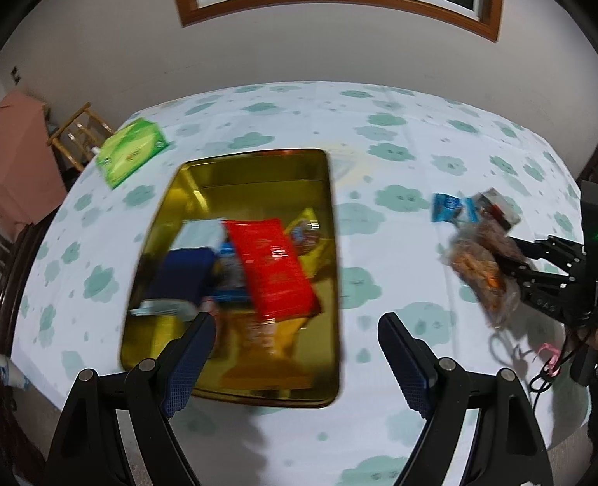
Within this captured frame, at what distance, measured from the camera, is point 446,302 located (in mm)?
191

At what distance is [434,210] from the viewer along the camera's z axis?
24.7 centimetres

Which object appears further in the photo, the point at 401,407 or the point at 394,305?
the point at 394,305

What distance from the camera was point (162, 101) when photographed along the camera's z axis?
105.1 centimetres

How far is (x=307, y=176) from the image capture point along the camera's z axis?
0.268 m

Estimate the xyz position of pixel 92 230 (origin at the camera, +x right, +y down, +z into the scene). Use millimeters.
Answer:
(-330, -23, 278)

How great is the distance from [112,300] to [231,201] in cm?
19.1

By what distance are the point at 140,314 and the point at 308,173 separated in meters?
0.223

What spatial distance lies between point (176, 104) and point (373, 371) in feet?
2.205

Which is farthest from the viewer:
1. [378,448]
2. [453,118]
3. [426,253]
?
[453,118]

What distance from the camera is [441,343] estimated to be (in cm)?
17.2

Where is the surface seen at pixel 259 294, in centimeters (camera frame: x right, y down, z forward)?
(-2.9, 3.8, 17.2)

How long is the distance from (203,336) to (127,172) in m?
0.382

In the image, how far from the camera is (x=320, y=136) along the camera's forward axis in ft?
1.087

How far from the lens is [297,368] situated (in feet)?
0.493

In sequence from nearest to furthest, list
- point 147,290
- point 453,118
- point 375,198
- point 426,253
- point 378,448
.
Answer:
1. point 378,448
2. point 147,290
3. point 426,253
4. point 375,198
5. point 453,118

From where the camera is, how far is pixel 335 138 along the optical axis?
0.326 metres

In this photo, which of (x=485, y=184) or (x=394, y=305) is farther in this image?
(x=485, y=184)

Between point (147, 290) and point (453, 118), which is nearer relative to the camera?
point (147, 290)

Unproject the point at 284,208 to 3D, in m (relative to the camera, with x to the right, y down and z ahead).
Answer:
(-0.016, -0.038, 0.261)

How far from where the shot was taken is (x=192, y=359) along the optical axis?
0.260 ft

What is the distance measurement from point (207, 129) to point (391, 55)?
0.990 metres

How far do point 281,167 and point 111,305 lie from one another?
0.850ft
